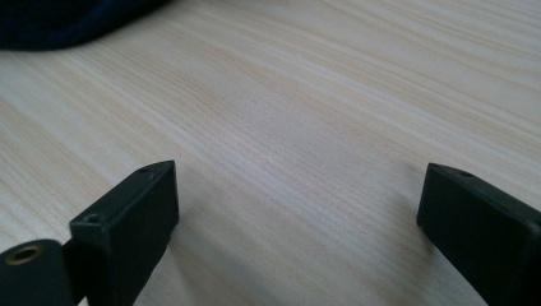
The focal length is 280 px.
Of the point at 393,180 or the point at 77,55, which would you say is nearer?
the point at 393,180

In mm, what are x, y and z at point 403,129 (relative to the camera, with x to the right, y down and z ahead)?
(57, -10, 119)

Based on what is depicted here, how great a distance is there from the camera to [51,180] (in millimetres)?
109

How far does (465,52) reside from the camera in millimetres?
139

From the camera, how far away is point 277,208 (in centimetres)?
10.3

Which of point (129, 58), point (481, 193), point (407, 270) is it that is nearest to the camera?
point (481, 193)

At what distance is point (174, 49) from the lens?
142 millimetres

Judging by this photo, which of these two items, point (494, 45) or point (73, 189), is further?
point (494, 45)

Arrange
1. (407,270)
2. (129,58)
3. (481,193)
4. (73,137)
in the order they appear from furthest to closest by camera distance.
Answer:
1. (129,58)
2. (73,137)
3. (407,270)
4. (481,193)

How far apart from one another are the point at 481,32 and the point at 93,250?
193 millimetres

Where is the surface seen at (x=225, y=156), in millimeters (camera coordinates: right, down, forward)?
(-18, 1, 113)

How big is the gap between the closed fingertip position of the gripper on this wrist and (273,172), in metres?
0.008

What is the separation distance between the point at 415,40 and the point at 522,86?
0.173 ft

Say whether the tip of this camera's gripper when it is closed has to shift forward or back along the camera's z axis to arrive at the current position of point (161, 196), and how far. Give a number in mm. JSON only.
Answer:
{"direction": "back", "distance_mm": 37}

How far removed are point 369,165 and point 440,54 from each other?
77 mm

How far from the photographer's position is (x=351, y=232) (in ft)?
0.33

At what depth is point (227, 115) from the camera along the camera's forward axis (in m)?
0.12

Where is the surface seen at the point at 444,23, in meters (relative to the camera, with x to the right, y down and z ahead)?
(0.095, -0.070, 0.150)

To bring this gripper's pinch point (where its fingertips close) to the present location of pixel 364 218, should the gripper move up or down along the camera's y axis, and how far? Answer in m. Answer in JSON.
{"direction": "down", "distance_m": 0.018}

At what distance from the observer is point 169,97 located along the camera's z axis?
0.418 ft

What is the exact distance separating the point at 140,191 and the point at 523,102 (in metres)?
0.16

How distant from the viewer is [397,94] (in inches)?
5.01

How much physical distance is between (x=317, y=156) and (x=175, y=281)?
2.71 inches

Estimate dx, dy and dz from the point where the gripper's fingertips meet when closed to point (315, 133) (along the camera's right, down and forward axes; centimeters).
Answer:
(1.1, -1.5, 0.6)

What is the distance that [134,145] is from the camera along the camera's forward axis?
0.12 metres

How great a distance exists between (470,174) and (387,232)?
0.04 meters
